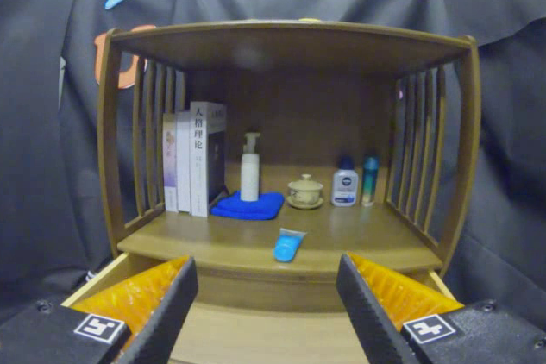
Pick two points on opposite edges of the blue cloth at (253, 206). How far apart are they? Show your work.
True size: about 14.9 cm
Edges: (215, 206), (281, 206)
Size in pixels = 281 - 215 = 66 px
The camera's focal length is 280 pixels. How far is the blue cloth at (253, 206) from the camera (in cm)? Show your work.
Distance from the camera = focal length * true size / size in pixels = 280 * 14.9 / 66 = 63.2 cm
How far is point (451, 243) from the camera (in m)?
0.33
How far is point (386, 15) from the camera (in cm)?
94.0
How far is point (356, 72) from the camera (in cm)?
58.5
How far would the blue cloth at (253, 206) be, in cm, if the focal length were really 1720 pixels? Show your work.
Distance from the camera = focal length * true size / size in pixels = 1720 * 14.9 / 66 = 388.3 cm
